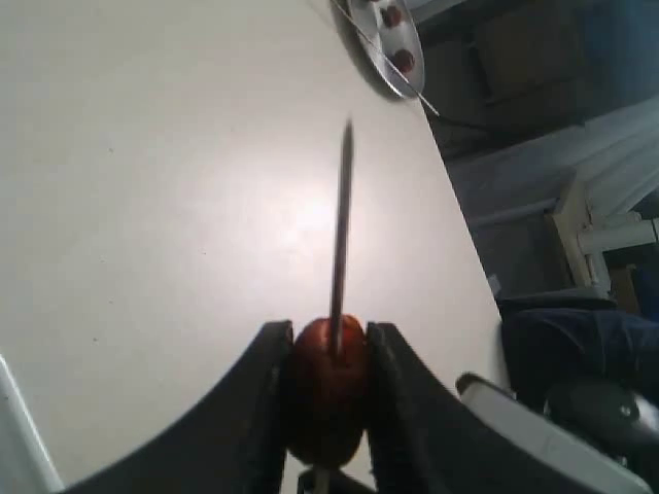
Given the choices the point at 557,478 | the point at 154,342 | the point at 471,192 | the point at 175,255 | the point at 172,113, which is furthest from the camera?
the point at 471,192

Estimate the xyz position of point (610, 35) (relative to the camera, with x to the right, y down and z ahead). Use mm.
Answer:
(1594, -1065, 2893)

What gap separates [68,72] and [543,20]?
3345 millimetres

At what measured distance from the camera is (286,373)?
10.7 cm

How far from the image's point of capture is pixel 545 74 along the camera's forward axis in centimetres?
308.8

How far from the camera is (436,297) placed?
60.9 cm

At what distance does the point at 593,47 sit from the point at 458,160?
4.364 feet

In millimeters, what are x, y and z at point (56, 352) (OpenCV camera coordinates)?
(-128, 61, 242)

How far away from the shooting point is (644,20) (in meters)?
2.801

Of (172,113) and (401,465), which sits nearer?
(401,465)

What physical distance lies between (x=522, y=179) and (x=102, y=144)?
1965mm

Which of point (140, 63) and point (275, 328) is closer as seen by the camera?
point (275, 328)

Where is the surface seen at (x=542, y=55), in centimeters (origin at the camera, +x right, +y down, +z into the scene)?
(129.5, -102.2, 309.3)

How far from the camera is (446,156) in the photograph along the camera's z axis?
2376 millimetres

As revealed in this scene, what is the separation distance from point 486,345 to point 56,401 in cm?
58.6

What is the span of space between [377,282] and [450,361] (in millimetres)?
168

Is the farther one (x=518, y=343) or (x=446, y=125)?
(x=446, y=125)

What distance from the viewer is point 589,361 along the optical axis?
68.3cm

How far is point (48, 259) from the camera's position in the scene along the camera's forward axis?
0.818ft

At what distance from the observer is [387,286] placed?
20.45 inches

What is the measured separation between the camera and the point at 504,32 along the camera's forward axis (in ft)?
10.505

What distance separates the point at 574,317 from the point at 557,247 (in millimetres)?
810

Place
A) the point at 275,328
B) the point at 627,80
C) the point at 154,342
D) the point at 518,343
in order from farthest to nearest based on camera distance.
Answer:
1. the point at 627,80
2. the point at 518,343
3. the point at 154,342
4. the point at 275,328
